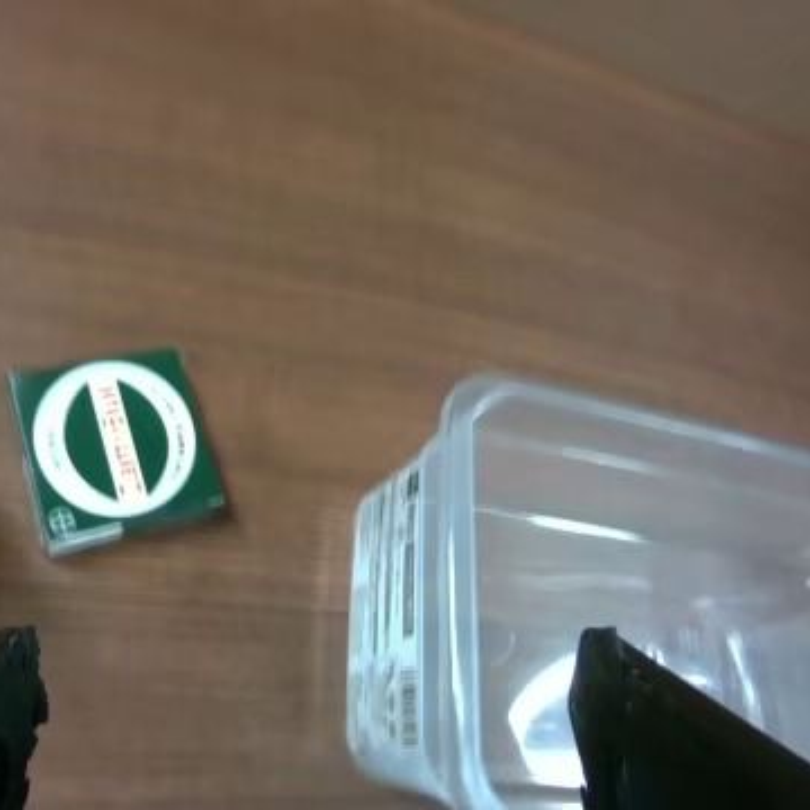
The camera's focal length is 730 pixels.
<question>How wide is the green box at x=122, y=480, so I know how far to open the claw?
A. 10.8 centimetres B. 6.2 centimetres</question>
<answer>B</answer>
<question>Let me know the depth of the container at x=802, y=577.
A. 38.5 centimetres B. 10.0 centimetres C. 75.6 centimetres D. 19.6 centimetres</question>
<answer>A</answer>
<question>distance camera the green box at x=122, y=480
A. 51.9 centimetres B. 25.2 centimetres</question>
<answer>B</answer>
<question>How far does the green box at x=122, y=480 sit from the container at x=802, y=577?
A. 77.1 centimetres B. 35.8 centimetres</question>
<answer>B</answer>
